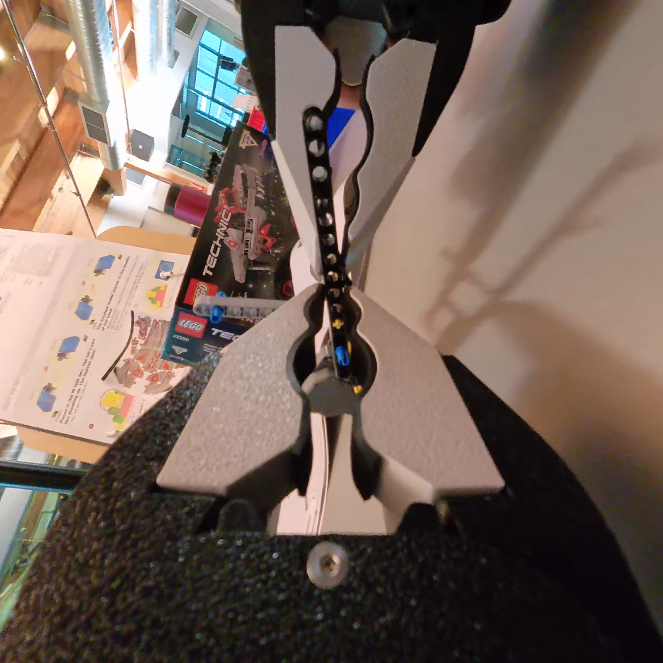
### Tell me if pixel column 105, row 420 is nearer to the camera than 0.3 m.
nope

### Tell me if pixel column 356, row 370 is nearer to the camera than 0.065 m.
nope

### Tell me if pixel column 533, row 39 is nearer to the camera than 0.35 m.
yep

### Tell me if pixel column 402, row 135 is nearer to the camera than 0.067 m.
nope

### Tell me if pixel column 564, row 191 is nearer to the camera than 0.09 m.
nope

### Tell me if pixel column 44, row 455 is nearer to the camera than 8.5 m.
yep

